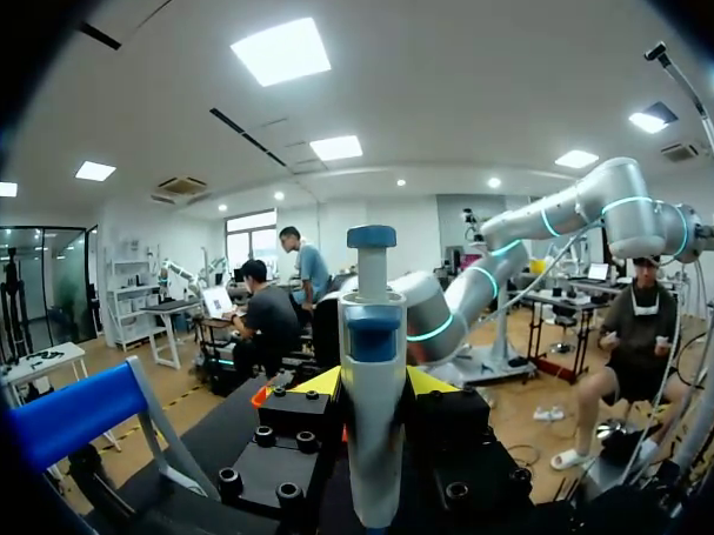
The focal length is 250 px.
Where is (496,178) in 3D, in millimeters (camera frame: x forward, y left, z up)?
(3923, -2578, 1700)

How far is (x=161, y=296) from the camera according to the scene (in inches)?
145.57

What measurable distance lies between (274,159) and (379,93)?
1.858 m

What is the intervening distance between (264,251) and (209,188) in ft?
7.385

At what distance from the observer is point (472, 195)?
512.2 cm

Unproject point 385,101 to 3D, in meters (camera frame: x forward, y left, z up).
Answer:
(2.020, -0.246, 1.608)

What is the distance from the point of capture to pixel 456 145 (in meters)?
2.927

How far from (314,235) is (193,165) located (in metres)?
3.203

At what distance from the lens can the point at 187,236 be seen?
15.603ft

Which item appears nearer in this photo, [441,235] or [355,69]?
[355,69]

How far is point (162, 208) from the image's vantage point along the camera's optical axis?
392.8cm

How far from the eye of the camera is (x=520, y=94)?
1.549 m

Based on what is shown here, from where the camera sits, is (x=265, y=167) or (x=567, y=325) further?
(x=265, y=167)

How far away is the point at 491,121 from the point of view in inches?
85.63

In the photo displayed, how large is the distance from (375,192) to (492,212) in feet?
8.947

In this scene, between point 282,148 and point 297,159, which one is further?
point 297,159

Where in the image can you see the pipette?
(372, 393)

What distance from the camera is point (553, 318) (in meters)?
3.186
